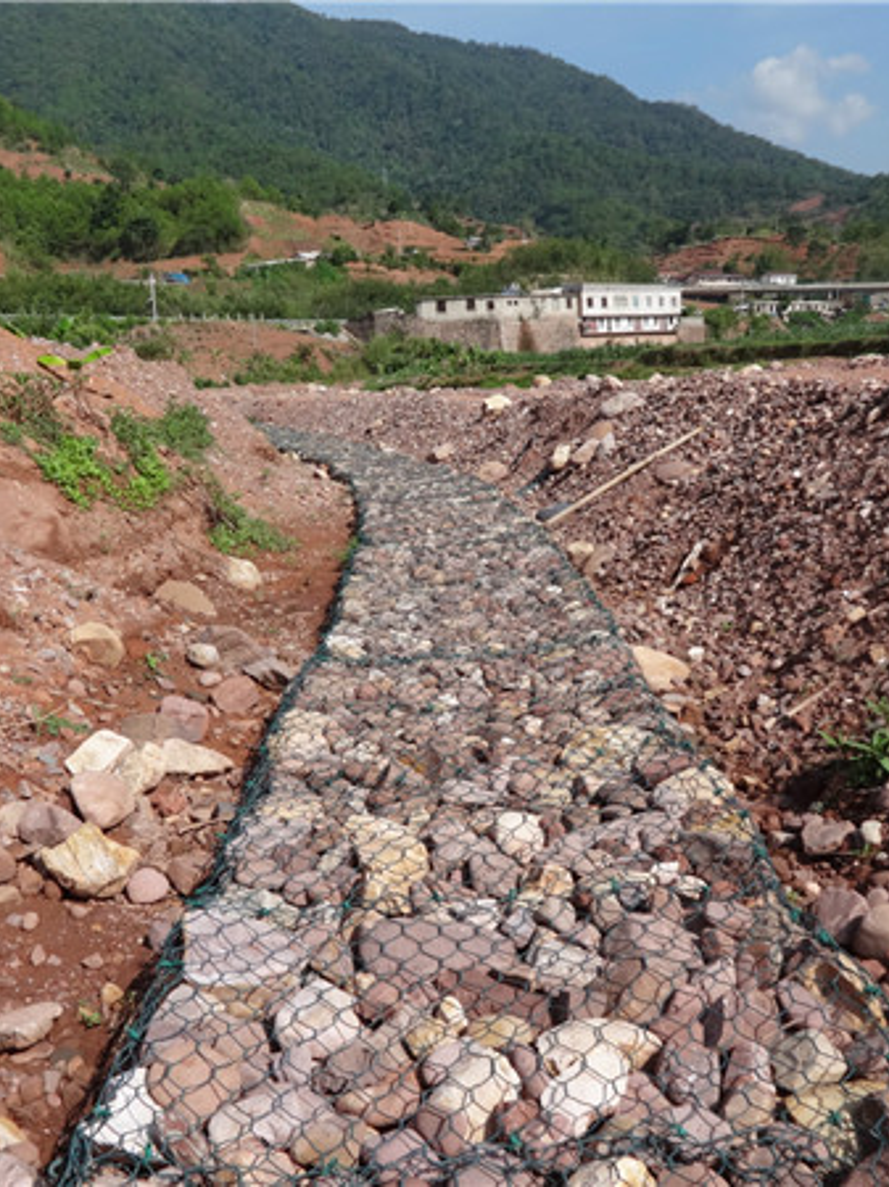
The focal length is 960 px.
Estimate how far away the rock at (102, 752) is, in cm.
449.2
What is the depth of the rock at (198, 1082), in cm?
286.1
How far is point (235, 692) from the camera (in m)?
5.615
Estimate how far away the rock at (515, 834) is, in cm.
402.3
